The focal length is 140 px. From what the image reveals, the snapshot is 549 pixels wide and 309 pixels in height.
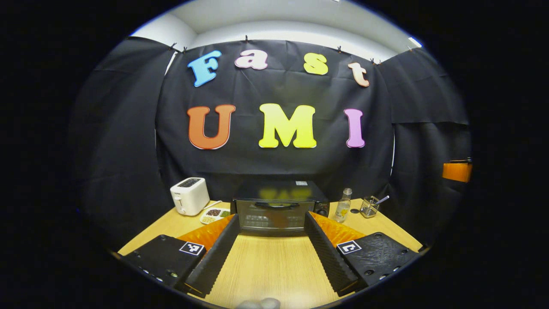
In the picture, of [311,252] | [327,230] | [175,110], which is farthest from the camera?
[175,110]

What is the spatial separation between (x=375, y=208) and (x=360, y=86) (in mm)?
866

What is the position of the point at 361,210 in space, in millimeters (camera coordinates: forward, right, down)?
(519, 430, 294)

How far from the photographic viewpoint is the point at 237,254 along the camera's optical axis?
1.046 ft

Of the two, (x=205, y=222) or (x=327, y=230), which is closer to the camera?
(x=327, y=230)

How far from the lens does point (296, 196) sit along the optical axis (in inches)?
16.34

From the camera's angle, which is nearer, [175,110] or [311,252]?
[311,252]

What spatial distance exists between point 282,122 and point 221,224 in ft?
2.26

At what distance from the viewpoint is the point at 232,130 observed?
71.0 centimetres

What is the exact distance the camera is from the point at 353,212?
53.8 cm

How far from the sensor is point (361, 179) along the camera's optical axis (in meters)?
0.74

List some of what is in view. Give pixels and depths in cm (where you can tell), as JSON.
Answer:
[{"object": "closed electric oven", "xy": [279, 206], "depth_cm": 37.7}, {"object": "wooden table", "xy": [266, 266]}]

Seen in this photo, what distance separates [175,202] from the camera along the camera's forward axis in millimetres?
471

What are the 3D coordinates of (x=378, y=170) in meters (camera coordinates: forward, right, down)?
(0.736, 0.726, 0.100)

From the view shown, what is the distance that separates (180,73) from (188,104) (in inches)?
12.98

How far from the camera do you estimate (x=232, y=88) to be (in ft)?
2.26

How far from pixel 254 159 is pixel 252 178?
4.61 inches

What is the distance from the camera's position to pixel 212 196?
28.10 inches
